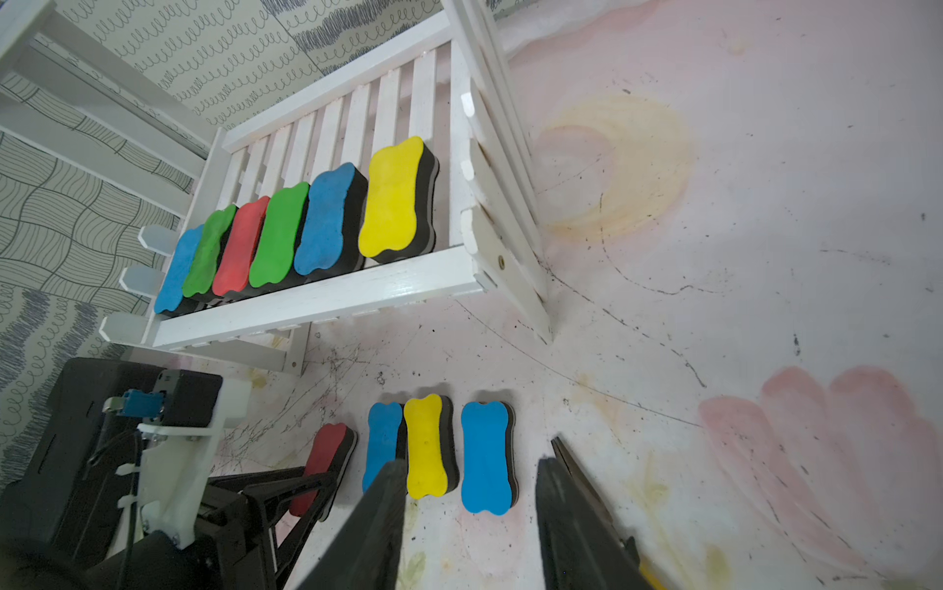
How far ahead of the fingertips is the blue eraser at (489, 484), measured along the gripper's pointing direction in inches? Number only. 3.6
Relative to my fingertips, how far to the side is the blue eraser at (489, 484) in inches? right: 0.6
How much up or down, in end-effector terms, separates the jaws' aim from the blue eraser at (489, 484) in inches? down: 5.3
